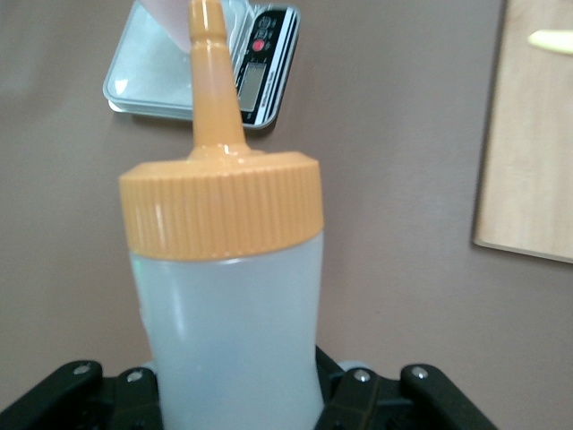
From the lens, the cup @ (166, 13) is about 304 millimeters away.
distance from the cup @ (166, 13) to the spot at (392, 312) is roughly 330 millimeters
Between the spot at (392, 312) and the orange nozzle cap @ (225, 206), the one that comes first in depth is the orange nozzle cap @ (225, 206).
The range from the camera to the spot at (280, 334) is 88 millimeters.
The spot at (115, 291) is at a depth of 359 millimeters.
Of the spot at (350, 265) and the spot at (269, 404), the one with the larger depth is the spot at (350, 265).
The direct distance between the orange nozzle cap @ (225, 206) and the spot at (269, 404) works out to 53 millimeters.
